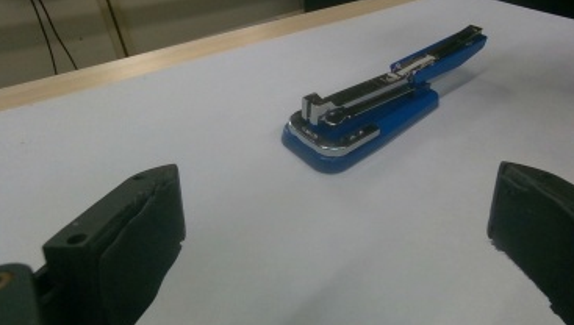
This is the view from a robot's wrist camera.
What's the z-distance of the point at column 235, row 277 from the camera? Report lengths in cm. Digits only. 16.9
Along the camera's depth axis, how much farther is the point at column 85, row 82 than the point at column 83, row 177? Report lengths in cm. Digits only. 14.0
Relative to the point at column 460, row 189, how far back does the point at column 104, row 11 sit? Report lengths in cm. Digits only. 101.2
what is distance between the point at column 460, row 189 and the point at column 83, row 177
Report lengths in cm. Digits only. 24.0
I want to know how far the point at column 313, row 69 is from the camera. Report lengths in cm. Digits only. 33.2
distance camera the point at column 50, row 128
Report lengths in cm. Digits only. 26.4
